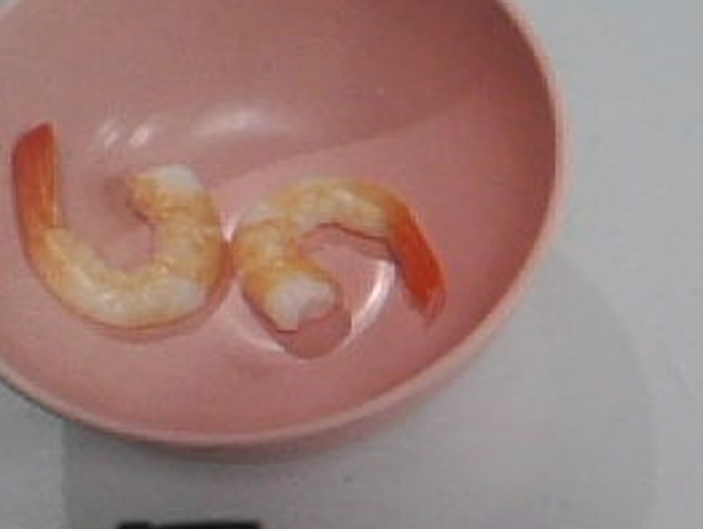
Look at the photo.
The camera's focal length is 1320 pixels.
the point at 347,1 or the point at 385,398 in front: The point at 385,398
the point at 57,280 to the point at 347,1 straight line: 95 mm
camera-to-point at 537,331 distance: 321 mm
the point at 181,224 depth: 322 mm
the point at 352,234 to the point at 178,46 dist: 62 mm
